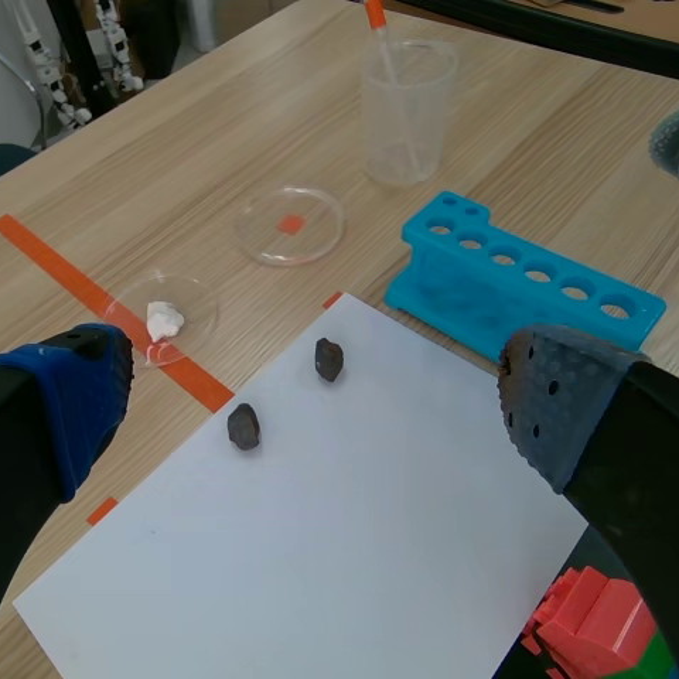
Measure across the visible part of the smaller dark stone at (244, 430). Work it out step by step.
Physical size ≈ 2.9 cm
Edge pixels: (244, 403), (244, 450)
Apparent size = 450 - 403 = 47 px
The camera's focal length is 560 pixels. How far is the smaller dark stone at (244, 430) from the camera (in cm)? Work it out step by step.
Depth = focal length · physical size / apparent size = 560 · 2.9 / 47 = 34.6 cm
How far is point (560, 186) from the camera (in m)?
0.465
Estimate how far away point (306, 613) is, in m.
0.290
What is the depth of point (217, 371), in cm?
39.1
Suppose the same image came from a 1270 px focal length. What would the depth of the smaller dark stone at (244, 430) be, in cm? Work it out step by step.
Depth = focal length · physical size / apparent size = 1270 · 2.9 / 47 = 78.4 cm
